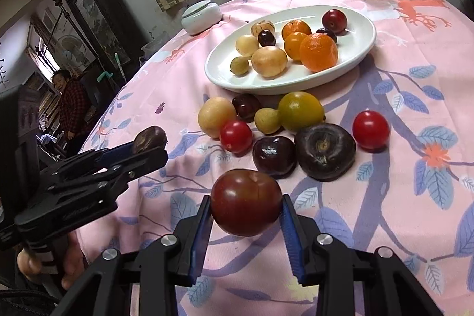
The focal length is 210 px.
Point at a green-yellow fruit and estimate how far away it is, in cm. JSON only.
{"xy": [300, 109], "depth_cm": 16.8}
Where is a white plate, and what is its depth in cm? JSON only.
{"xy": [356, 42], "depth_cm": 23.2}
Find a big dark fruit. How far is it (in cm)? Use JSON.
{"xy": [324, 147], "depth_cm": 14.7}
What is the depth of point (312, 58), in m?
0.201
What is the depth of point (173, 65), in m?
0.461
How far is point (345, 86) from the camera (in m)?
0.199
